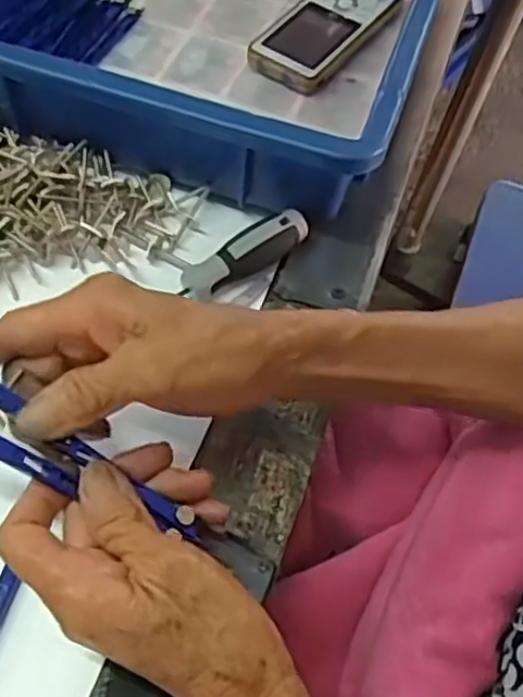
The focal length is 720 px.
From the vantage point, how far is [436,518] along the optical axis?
37.6 cm

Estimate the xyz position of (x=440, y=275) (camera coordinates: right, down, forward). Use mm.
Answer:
(294, -124, 1217)

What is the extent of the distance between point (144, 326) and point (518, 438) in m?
0.22

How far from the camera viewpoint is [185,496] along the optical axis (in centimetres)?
29.6

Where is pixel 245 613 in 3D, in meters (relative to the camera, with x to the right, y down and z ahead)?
(-0.006, 0.089, 0.247)

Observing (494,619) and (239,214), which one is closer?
(494,619)

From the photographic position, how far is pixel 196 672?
24.0 centimetres

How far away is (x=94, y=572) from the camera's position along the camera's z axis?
247 mm

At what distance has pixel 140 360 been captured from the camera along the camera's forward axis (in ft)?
0.86

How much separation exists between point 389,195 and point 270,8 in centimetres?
20.0

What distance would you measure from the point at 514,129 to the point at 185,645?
1.53 metres

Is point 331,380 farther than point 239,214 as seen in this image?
No

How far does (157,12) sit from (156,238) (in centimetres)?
22.4

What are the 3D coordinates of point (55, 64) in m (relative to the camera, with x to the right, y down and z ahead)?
(-0.112, -0.155, 0.375)

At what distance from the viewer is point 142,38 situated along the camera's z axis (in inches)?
20.04

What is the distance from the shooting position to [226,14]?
522 millimetres

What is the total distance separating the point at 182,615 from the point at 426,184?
0.90 metres

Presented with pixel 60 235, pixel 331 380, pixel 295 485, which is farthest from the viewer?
pixel 60 235

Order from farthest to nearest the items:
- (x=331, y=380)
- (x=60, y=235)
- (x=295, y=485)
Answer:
(x=60, y=235), (x=295, y=485), (x=331, y=380)

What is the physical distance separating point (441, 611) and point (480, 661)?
25mm

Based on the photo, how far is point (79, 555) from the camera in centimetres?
25.2

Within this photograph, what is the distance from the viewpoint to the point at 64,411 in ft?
0.89

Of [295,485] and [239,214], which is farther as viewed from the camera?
[239,214]
